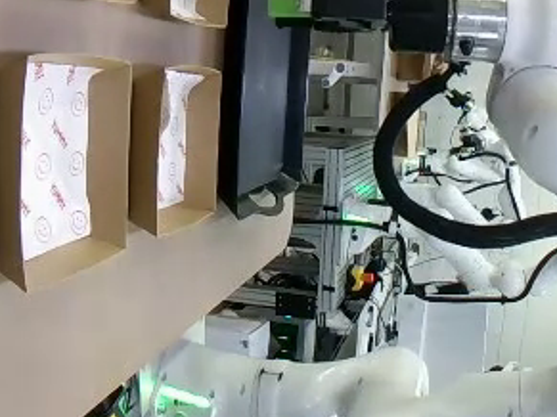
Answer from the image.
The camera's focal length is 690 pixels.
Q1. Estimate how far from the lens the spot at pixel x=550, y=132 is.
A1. 58.1 centimetres

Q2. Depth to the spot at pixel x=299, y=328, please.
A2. 290.9 centimetres

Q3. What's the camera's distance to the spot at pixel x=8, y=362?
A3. 44.2 centimetres

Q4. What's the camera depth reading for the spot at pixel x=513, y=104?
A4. 61.7 centimetres

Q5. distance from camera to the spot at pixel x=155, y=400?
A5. 98.5 centimetres

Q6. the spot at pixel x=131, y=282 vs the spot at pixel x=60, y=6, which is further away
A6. the spot at pixel x=131, y=282

